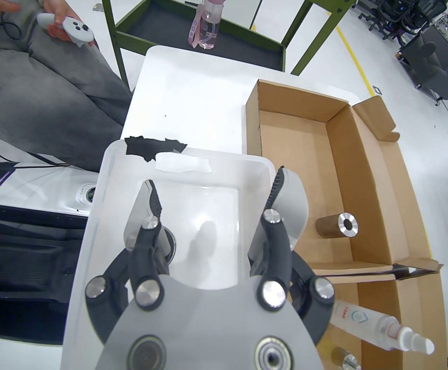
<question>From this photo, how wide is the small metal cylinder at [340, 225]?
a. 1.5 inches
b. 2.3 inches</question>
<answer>a</answer>
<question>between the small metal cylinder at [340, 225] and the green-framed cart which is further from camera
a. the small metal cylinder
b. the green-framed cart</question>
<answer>b</answer>
